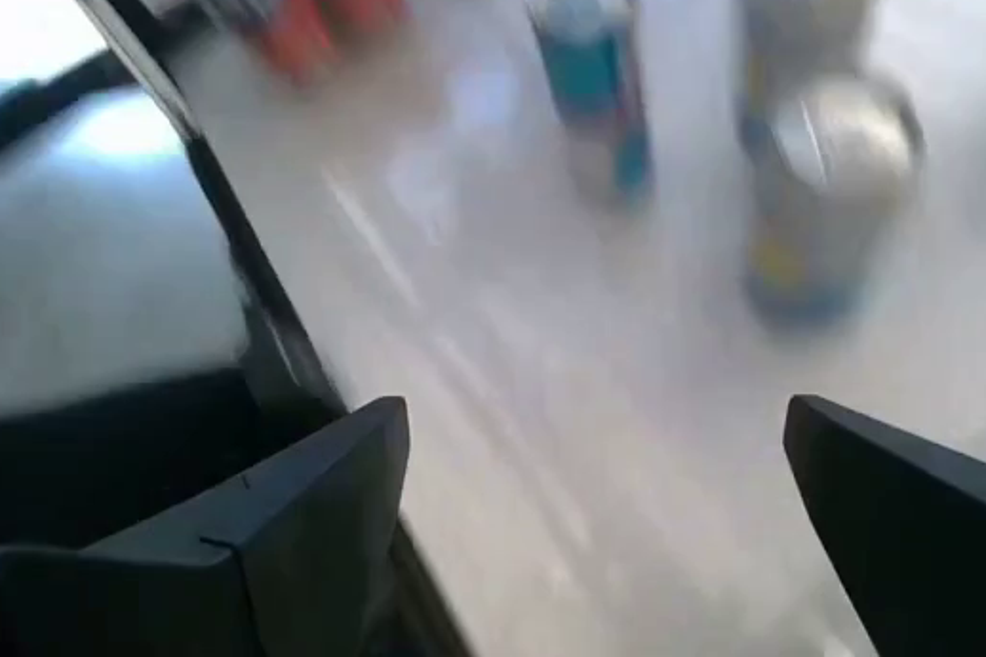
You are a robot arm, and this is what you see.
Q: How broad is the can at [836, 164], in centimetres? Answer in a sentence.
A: To grasp the can at [836, 164], the gripper must open about 6 centimetres.
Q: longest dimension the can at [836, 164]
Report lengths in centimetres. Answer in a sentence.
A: The true length of the can at [836, 164], not its pixel size, is 12 centimetres.
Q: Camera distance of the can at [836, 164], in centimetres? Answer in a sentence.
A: The range from the camera to the can at [836, 164] is 23 centimetres.
